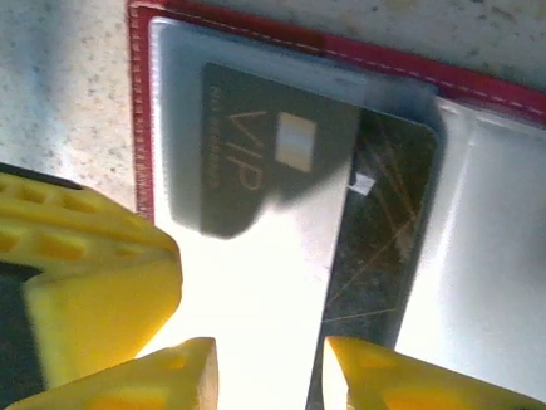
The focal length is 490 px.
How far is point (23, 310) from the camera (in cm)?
8.8
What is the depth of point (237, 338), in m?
0.137
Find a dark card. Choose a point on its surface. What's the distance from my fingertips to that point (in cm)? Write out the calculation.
Where the fingertips would meet: pixel (270, 361), depth ~ 9.3 cm
Dark card: pixel (380, 211), depth ~ 9.1 cm
Ahead = object depth - fingertip depth = 9.1 - 9.3 = -0.2 cm
Right of the fingertips ~ 2.1 cm
Down from the fingertips ~ -2.8 cm
Straight-line distance = sqrt(ahead**2 + right**2 + down**2) = sqrt((-0.2)**2 + 2.1**2 + (-2.8)**2) = 3.5 cm
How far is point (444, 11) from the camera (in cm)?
8.1
